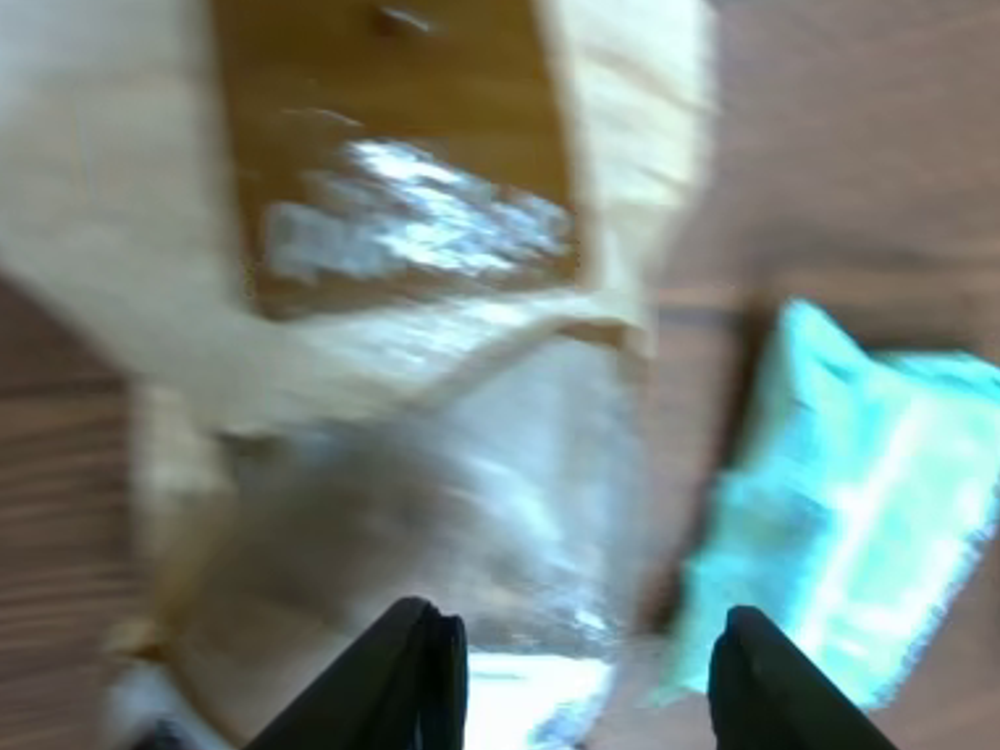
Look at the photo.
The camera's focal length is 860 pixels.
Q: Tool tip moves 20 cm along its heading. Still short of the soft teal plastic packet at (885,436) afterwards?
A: No
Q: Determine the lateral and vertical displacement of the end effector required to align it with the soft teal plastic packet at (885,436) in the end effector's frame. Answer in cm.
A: Right by 7.7 cm and down by 4.1 cm
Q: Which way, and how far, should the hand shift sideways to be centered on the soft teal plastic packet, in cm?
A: Right by 7.7 cm
